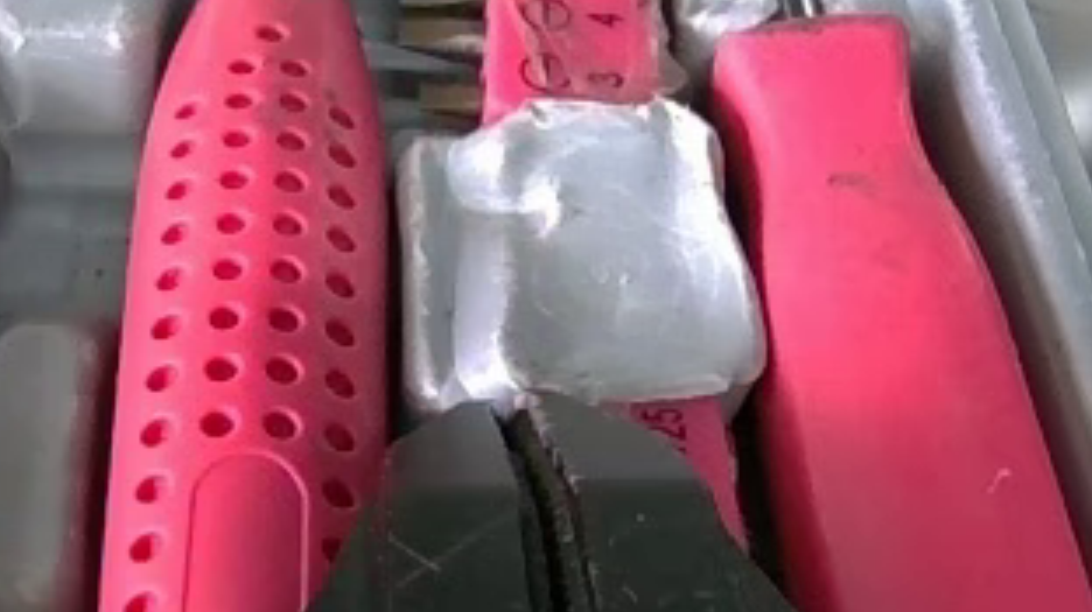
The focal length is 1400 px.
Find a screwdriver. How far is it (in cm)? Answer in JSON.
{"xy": [939, 477], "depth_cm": 10.5}
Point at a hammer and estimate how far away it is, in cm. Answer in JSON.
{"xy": [243, 414], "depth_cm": 10.4}
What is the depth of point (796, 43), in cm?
13.2
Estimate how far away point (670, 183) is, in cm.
12.4
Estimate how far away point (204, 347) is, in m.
0.107
